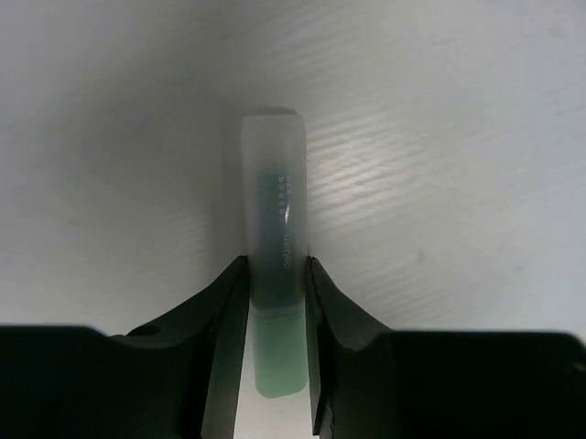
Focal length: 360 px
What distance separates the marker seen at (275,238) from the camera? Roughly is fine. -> Maybe 5 inches.
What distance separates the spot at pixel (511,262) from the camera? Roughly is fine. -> Maybe 6 inches.
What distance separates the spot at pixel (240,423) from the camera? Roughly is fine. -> Maybe 7 inches.
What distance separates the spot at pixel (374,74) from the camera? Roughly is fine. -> Maybe 5 inches.
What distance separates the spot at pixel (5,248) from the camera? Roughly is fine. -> Maybe 6 inches.
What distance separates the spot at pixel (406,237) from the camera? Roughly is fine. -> Maybe 6 inches.
